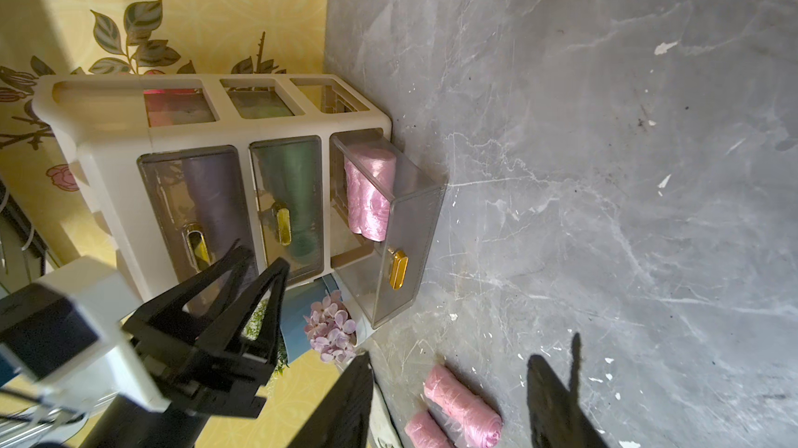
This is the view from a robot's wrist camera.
<question>Treating the image as a 2D array with row 0 at the bottom, is the pink roll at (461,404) in a lower-numbered row than the gold handle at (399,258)?</question>
<answer>yes</answer>
<question>Would a small leftward shift of the gripper, as seen by the wrist camera, take it toward or away from the gold handle?</question>
<answer>toward</answer>
<question>To line up the gripper with the gold handle, which way, right or left, should the gripper be moved in the camera's view?</question>
<answer>left</answer>
<question>Suppose the wrist-camera picture is spun 180 degrees. Of the pink roll or the gold handle, which ends up closer to the image's top?</question>
<answer>the pink roll</answer>
